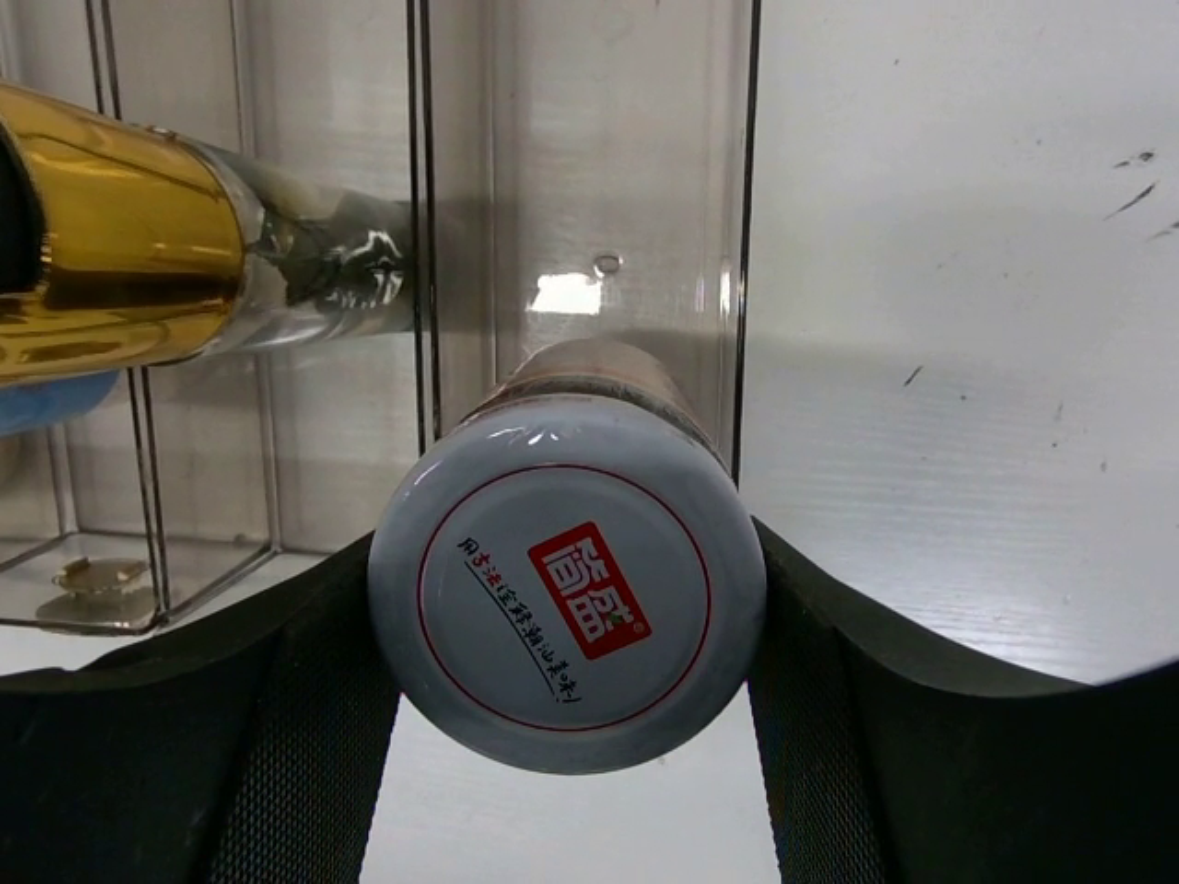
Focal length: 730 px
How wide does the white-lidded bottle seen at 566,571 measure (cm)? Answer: 6.1
